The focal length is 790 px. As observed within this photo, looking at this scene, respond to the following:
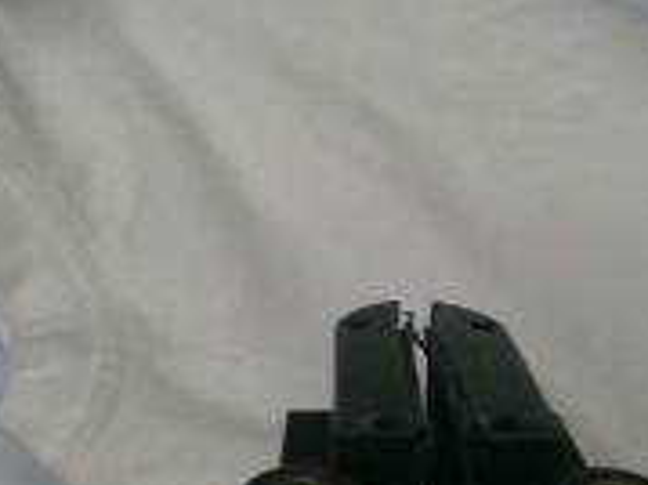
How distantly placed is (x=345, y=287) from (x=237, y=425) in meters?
0.040

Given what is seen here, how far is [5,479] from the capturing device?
0.166 metres

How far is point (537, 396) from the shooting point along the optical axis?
80 millimetres

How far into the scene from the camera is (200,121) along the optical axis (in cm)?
21.8

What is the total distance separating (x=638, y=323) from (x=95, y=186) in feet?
0.455

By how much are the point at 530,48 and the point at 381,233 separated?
6.9cm

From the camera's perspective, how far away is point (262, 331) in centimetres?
17.6

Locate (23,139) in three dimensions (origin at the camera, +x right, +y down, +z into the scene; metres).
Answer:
(-0.085, -0.029, 0.227)

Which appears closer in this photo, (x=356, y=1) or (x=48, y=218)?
(x=48, y=218)

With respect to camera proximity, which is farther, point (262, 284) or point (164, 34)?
point (164, 34)

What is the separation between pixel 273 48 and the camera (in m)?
0.231

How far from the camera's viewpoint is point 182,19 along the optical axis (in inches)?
9.67

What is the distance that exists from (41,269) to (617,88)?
151mm

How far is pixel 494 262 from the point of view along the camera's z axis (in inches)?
6.92

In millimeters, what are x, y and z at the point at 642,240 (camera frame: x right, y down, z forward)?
(70, 0, 172)

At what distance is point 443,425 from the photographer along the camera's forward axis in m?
0.082

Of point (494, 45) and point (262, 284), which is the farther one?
point (494, 45)

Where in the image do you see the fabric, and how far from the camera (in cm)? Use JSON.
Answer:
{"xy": [439, 146], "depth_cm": 19.8}
